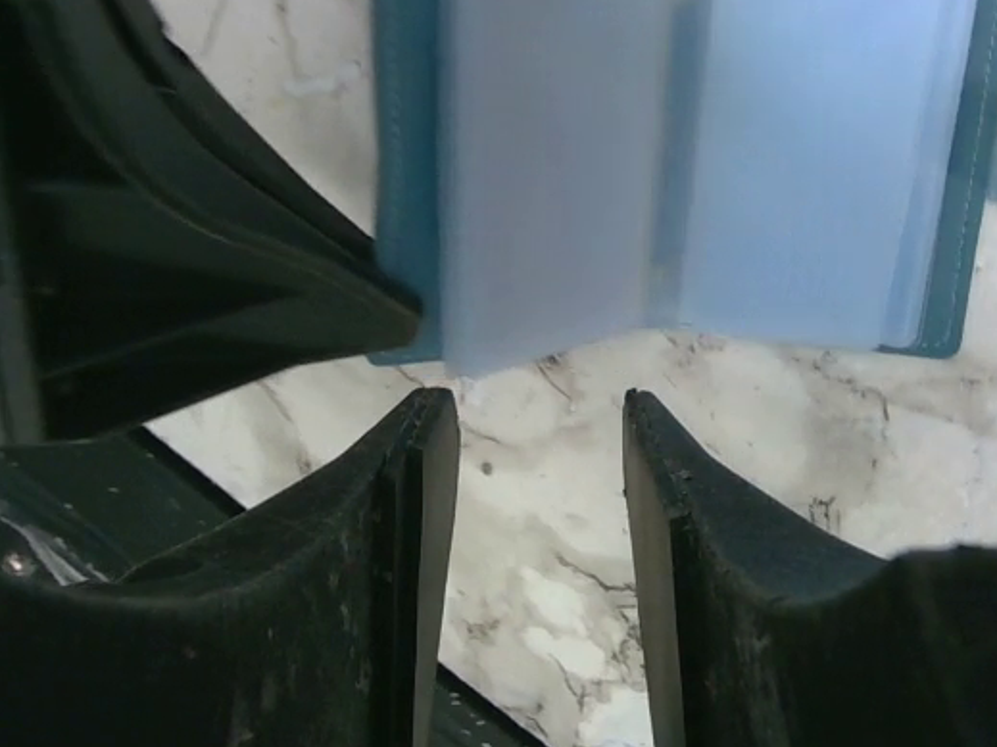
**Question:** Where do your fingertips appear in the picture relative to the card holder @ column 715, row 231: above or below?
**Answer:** below

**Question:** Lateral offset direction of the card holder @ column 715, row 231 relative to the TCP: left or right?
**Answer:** right

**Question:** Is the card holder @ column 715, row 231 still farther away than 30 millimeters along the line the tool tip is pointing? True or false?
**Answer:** true

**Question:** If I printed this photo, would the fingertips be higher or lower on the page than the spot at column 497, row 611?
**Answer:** higher

